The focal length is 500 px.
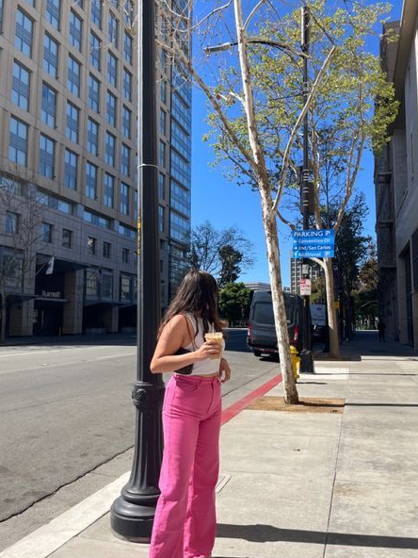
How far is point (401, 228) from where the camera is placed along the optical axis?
2962 cm

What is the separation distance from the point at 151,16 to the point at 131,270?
5475 centimetres

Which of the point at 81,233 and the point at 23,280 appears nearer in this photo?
the point at 23,280

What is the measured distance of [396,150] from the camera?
104 feet

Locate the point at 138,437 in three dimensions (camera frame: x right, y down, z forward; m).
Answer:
(-0.49, 1.12, 3.58)

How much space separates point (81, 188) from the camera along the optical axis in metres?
47.2

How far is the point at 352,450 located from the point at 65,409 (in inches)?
199

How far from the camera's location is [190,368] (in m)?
2.84

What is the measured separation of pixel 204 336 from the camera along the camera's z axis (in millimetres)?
2851

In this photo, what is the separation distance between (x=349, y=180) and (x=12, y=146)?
91.9ft

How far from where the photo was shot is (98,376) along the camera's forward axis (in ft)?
43.4

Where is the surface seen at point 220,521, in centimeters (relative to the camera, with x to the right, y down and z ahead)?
(9, 179, 375)

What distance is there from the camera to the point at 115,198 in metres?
54.5

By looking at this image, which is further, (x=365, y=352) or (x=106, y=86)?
(x=106, y=86)

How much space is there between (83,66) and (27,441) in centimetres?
4646

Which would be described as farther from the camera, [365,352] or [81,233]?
[81,233]

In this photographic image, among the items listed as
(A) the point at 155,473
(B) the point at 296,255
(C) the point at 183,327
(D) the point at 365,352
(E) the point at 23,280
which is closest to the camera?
(C) the point at 183,327

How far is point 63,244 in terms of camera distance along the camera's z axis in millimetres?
44195

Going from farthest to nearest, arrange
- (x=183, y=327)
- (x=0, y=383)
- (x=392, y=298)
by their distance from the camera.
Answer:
(x=392, y=298) → (x=0, y=383) → (x=183, y=327)

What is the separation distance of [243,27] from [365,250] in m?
29.4

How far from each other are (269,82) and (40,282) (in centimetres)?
3484

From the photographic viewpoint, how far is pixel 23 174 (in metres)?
36.9

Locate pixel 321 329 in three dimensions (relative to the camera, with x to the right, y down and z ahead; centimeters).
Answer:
(803, 359, 3598)
